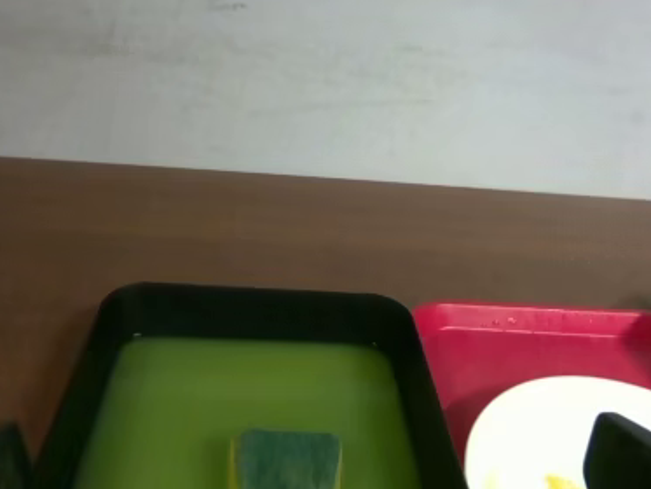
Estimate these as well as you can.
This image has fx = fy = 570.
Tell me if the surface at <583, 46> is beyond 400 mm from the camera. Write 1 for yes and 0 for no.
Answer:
1
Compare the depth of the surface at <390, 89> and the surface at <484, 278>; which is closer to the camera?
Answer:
the surface at <484, 278>
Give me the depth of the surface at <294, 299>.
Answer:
363 mm
